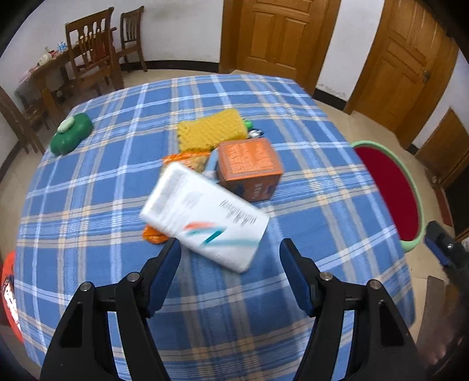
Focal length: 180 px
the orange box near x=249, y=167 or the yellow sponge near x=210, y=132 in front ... orange box
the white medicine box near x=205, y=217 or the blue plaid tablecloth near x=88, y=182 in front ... white medicine box
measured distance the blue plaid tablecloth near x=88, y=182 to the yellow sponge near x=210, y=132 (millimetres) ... 170
